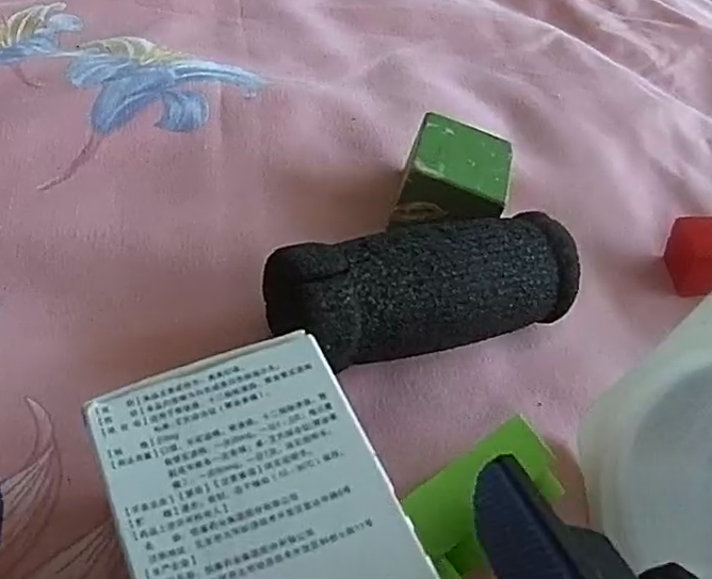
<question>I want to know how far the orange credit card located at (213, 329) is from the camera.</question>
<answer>No orange credit card in view, so I can't say.</answer>
<question>Find any box and give the pixel.</question>
<answer>(258, 525)</answer>
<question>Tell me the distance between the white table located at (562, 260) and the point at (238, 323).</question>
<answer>I can't answer that: there isn't a white table in the photo.</answer>
